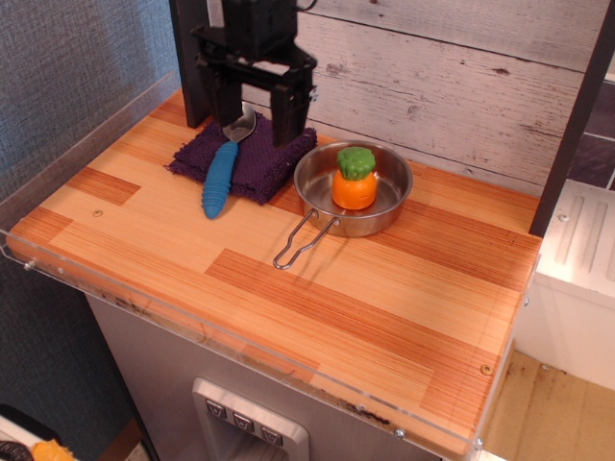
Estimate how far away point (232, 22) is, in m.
0.372
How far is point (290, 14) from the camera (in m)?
0.389
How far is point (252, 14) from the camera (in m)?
0.359
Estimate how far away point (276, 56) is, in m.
0.377
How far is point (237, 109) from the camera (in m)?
0.444
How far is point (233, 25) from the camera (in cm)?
37.3
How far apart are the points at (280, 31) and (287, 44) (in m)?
0.010
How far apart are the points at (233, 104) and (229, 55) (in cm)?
3.6
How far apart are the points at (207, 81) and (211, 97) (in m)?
0.013
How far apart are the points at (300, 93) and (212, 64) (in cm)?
7.3
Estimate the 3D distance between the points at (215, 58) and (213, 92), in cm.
2.4
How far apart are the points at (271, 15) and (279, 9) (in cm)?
0.8
